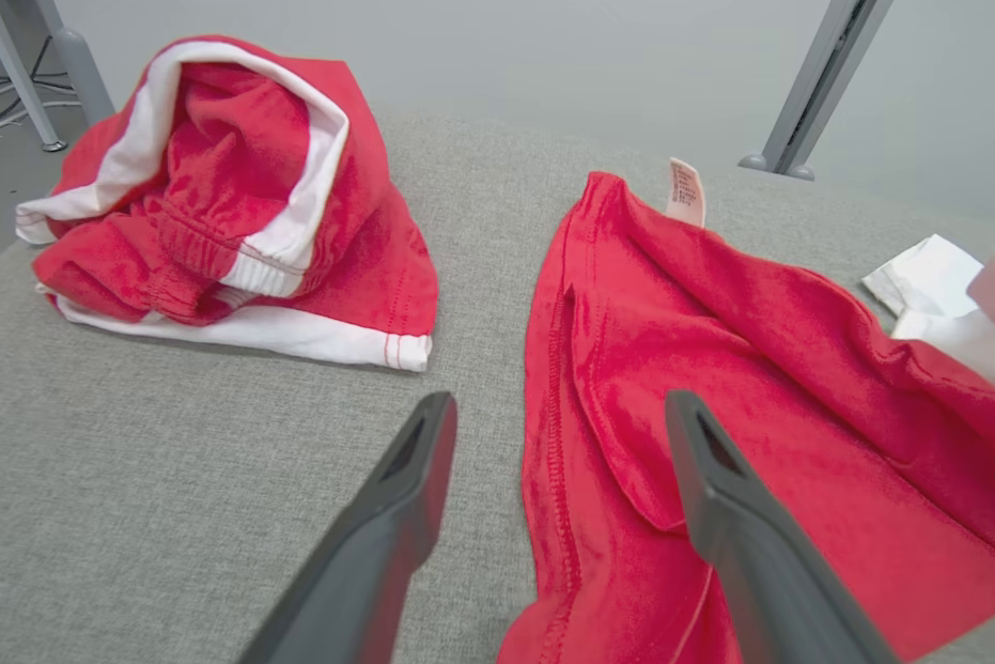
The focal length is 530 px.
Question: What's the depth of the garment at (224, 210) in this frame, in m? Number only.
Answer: 0.18

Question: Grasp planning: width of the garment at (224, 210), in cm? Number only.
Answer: 11

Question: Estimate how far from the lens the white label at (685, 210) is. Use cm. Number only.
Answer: 28

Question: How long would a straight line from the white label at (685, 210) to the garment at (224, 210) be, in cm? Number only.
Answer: 21

